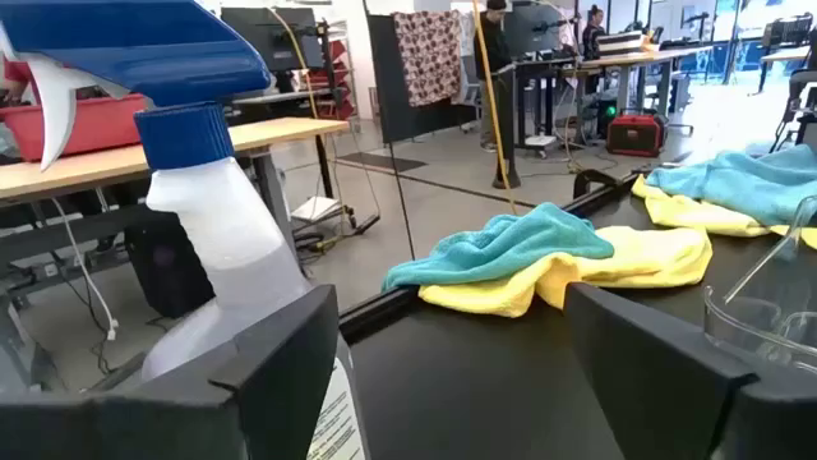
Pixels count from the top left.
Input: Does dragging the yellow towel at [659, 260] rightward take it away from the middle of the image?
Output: yes
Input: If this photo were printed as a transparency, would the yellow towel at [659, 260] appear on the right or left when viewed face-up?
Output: right
